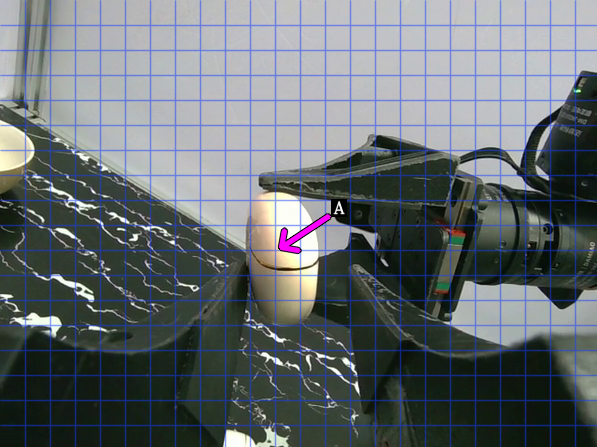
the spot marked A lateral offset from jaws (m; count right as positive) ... -0.004
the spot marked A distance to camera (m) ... 0.120
